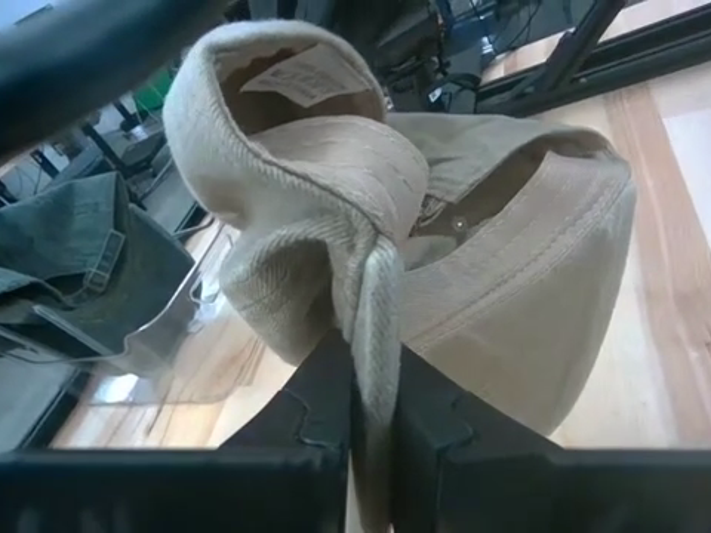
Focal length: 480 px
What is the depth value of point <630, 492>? 3.8 centimeters.
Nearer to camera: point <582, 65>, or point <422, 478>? Point <422, 478>.
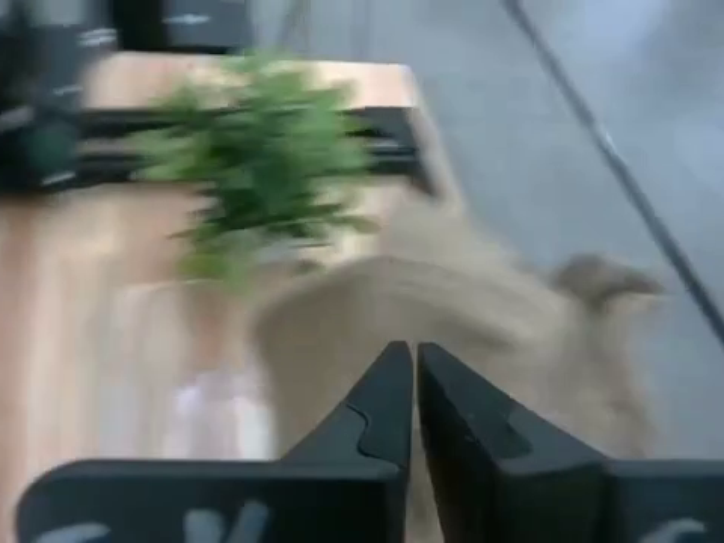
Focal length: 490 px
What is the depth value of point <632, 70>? 248.9 centimeters.
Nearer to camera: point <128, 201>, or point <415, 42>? Point <128, 201>.
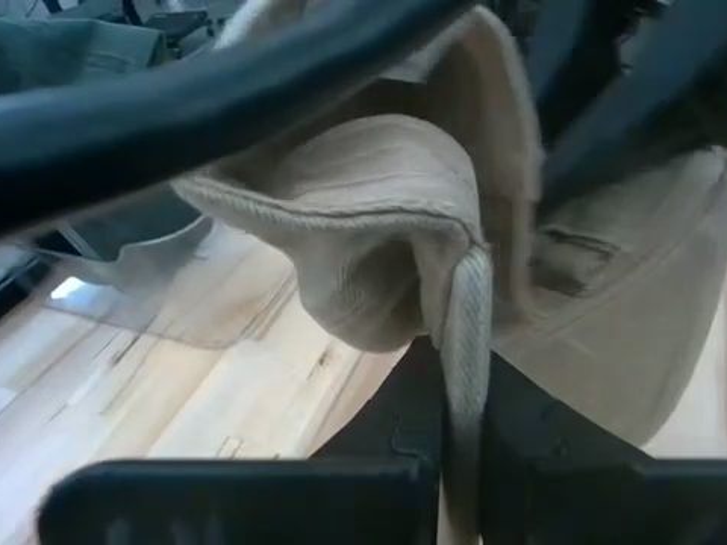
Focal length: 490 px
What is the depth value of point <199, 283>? 43.3 centimeters.
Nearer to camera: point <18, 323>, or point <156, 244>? Point <156, 244>.
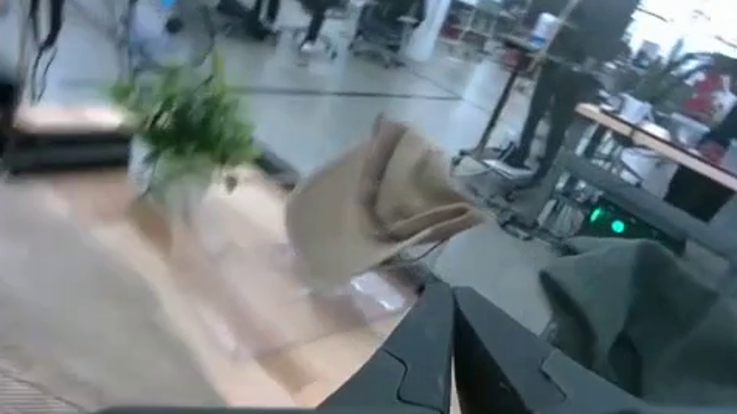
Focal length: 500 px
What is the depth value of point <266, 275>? 54.2 centimeters.
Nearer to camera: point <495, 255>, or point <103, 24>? Point <495, 255>.
